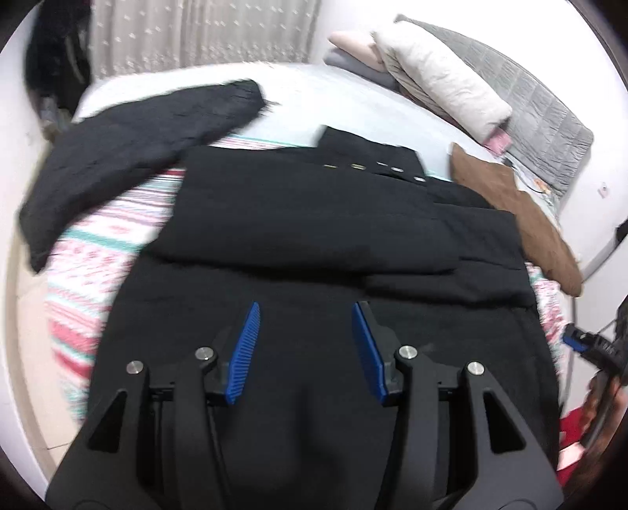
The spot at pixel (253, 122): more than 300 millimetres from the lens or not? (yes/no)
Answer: yes
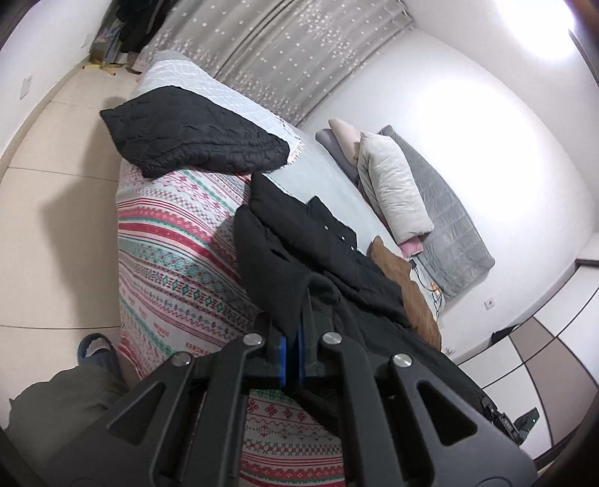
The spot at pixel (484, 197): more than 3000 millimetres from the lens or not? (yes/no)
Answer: no
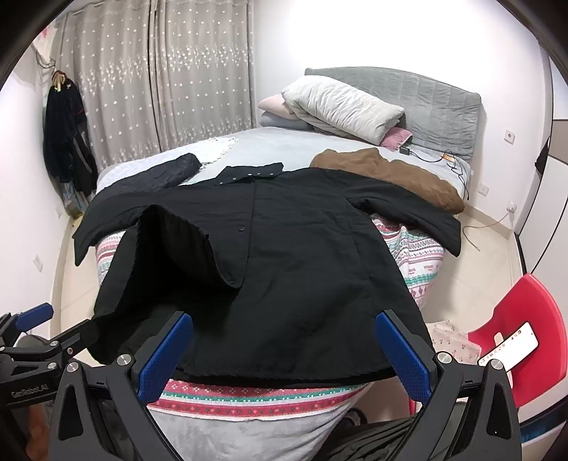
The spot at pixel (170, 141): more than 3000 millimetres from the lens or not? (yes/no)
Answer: no
